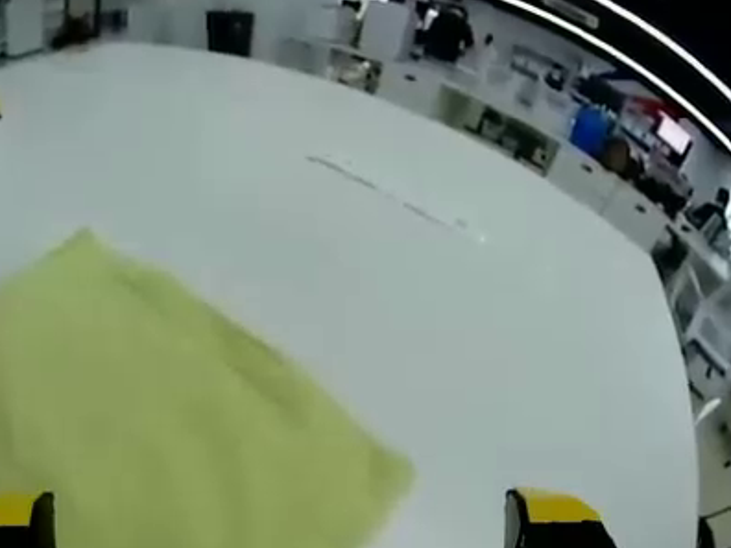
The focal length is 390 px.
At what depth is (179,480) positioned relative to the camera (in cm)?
18.1

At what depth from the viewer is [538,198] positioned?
81.8 cm

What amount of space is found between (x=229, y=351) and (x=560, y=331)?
37.9 centimetres

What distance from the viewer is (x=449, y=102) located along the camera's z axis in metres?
2.44

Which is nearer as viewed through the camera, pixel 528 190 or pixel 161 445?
pixel 161 445

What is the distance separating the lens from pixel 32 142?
46.0 cm

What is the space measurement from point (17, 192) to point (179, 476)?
17.36 inches

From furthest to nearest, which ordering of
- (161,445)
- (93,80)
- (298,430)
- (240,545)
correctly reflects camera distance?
(93,80)
(298,430)
(161,445)
(240,545)

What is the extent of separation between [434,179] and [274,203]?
0.33 m

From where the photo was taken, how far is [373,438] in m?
0.25

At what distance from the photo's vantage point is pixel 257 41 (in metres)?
2.50

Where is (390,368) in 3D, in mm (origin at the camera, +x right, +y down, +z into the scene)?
(21, 75, 309)

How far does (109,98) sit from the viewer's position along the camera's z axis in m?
0.68

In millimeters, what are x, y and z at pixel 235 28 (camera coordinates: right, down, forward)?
(-795, -1788, 2288)

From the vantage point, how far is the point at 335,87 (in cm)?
110.1

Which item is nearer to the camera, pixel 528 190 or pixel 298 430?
pixel 298 430

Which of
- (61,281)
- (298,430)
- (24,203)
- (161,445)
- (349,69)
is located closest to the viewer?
(161,445)

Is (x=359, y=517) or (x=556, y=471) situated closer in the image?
(x=359, y=517)

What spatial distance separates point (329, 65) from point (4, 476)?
3204 mm

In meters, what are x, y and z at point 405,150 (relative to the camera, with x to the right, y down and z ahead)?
(0.087, -0.248, 0.761)

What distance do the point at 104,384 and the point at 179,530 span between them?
11.3cm

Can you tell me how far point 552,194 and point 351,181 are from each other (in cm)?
60.6

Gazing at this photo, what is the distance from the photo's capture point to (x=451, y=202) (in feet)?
2.02
